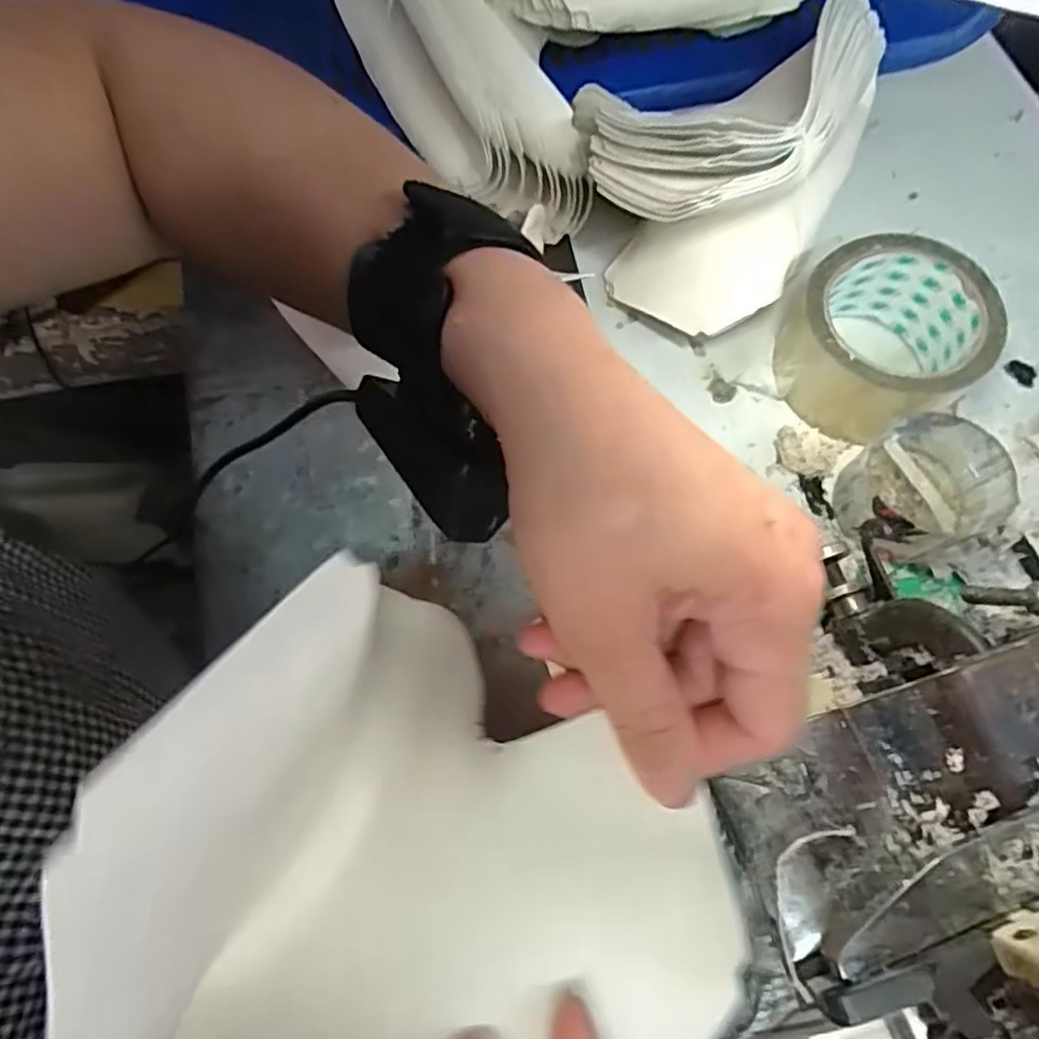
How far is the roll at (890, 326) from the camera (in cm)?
39.1
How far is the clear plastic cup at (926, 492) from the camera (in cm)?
36.4
